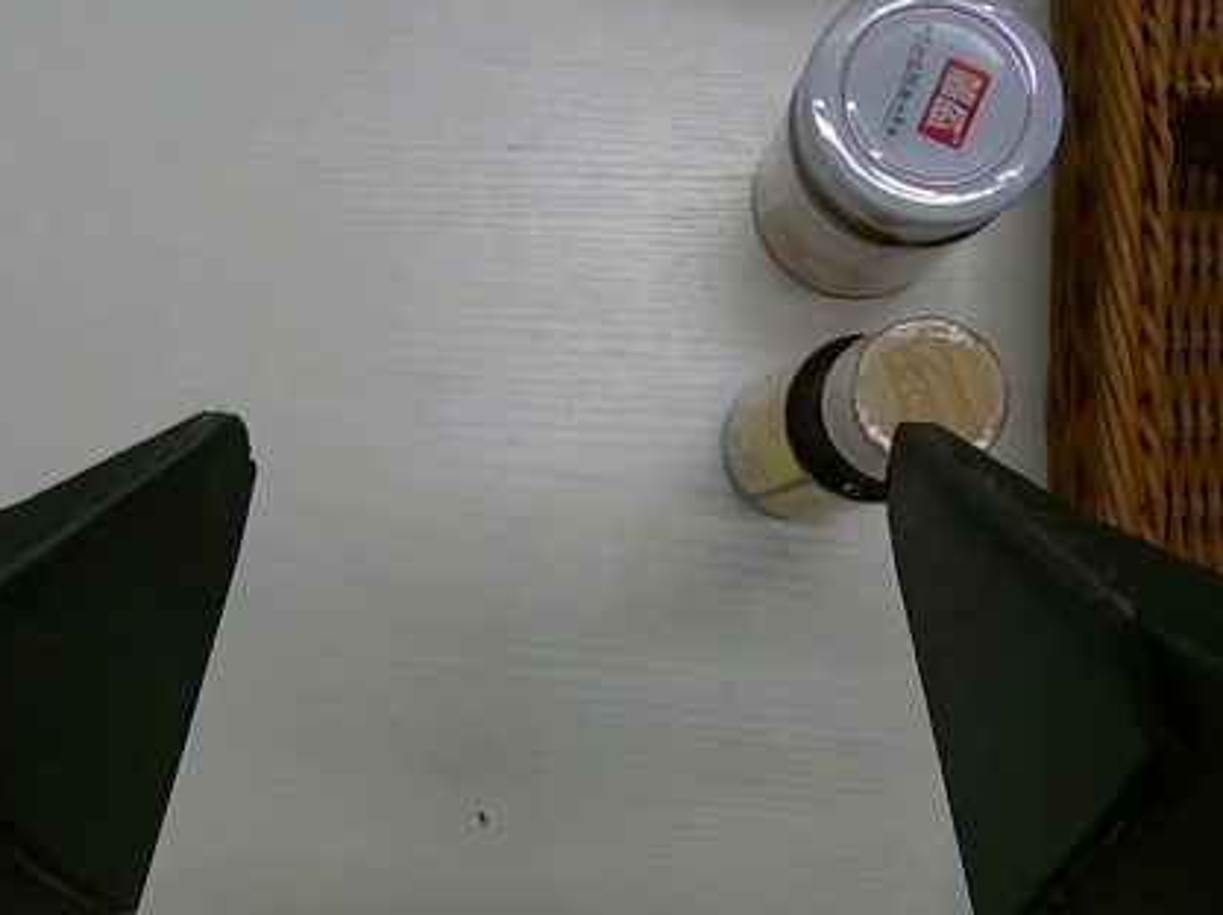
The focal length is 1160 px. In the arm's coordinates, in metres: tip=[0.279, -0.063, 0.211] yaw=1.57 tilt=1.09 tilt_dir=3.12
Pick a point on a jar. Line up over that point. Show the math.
Jar: pixel (810, 429)
Going straight down, the gripper lands at: (567, 511)
Gap right in the image ≈ 0.049 m
Gap up in the image ≈ 0.011 m
Image right, in the arm's axes = (cos(yaw), sin(yaw)) = (cos(1.57), sin(1.57)) = (0.001, 1.000)
Image up, in the arm's axes = (-sin(yaw), cos(yaw)) = (-1.000, 0.001)
Move = gap right × image right + gap up × image up = 0.049 × (0.001, 1.000) + 0.011 × (-1.000, 0.001) = (-0.011, 0.049) m
Goal = tip + move = (0.279, -0.063) + (-0.011, 0.049) = (0.268, -0.014) m
Length of the move = √((-0.011)² + 0.049²) = 0.050 m
Lined up already (within 0.02 m)? 0.050 ≥ 0.02, so no
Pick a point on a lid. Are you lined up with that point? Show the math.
Lid: pixel (928, 101)
Going straight down, the gripper lands at: (567, 511)
Gap right in the image ≈ 0.084 m
Gap up in the image ≈ 0.091 m
Image right, in the arm's axes = (cos(yaw), sin(yaw)) = (cos(1.57), sin(1.57)) = (0.001, 1.000)
Image up, in the arm's axes = (-sin(yaw), cos(yaw)) = (-1.000, 0.001)
Move = gap right × image right + gap up × image up = 0.084 × (0.001, 1.000) + 0.091 × (-1.000, 0.001) = (-0.091, 0.084) m
Goal = tip + move = (0.279, -0.063) + (-0.091, 0.084) = (0.188, 0.021) m
Length of the move = √((-0.091)² + 0.084²) = 0.124 m
Lined up (within 0.02 m)? 0.124 ≥ 0.02, so no
